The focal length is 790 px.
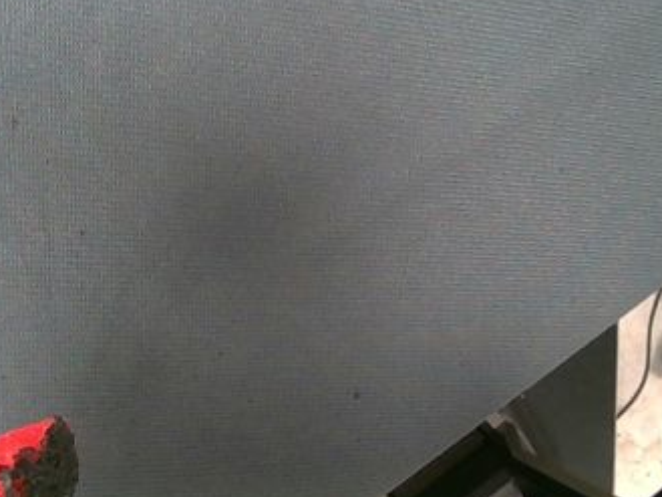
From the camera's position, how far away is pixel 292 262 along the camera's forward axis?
6.71 inches

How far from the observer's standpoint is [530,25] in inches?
7.02

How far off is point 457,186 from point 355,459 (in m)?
0.068

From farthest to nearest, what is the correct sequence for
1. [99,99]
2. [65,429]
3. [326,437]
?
[326,437] → [99,99] → [65,429]

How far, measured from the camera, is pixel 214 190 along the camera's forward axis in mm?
162

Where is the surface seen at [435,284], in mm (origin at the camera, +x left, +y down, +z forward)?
(-24, 8, 182)

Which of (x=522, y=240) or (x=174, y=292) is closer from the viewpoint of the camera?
(x=174, y=292)

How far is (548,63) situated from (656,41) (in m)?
0.031

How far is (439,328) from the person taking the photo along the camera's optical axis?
0.605ft

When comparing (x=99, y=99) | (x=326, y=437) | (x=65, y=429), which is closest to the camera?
(x=65, y=429)

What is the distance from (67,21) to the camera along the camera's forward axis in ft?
0.487

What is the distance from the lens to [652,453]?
4.101ft

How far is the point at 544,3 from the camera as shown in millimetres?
178

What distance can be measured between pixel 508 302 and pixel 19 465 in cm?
13.1

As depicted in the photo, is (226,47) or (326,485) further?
(326,485)

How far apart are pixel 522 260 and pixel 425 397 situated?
0.040 meters

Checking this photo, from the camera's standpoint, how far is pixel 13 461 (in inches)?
3.26

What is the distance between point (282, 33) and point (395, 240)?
51 mm

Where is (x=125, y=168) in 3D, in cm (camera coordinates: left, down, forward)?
(4.1, -1.6, 15.6)

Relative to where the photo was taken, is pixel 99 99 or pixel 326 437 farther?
pixel 326 437

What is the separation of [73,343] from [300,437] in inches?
2.16

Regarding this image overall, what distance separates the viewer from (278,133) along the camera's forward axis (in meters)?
0.165

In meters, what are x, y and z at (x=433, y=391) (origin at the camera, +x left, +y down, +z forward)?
(-0.025, 0.034, 0.186)
